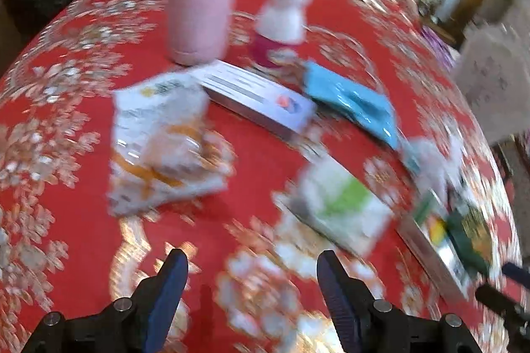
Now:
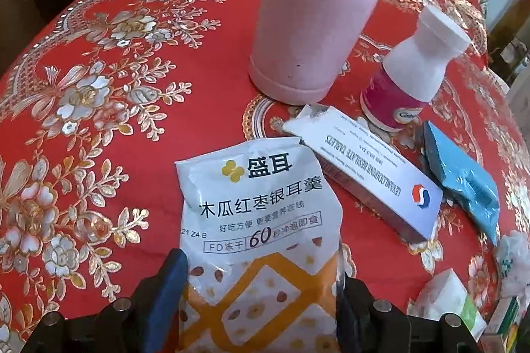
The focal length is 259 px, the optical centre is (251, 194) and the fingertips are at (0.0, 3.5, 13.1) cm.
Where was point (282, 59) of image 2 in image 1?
[180, 36]
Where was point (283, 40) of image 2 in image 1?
[177, 24]
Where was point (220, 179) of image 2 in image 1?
[138, 96]
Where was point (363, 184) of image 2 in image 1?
[234, 99]
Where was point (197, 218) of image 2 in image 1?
[123, 119]
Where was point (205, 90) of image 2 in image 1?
[140, 67]
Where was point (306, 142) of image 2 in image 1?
[193, 78]
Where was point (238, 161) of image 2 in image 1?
[150, 86]
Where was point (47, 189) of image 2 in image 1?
[37, 134]
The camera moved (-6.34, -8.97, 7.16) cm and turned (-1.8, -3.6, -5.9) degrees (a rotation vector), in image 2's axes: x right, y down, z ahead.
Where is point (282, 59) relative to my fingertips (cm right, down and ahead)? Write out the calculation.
Same point in image 1: (180, 36)
Lens distortion: too large to triangulate
Estimated depth ≈ 15.6 cm
Right of the camera ≈ 2.1 cm
Down from the camera ≈ -9.1 cm
Offset = (right, down, depth) - fingertips = (2.1, -9.1, 15.6) - (0.0, 3.5, 13.1) = (2.1, -12.6, 2.5) cm
If I closed now, would that point be between the fingertips? no
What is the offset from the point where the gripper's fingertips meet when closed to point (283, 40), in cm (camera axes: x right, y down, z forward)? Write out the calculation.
Same point in image 1: (177, 24)
Lens distortion: too large to triangulate
Estimated depth ≈ 14.2 cm
Right of the camera ≈ 2.0 cm
Down from the camera ≈ -9.8 cm
Offset = (right, down, depth) - fingertips = (2.0, -9.8, 14.2) - (0.0, 3.5, 13.1) = (2.0, -13.3, 1.1) cm
If I closed now, would that point be between the fingertips? no
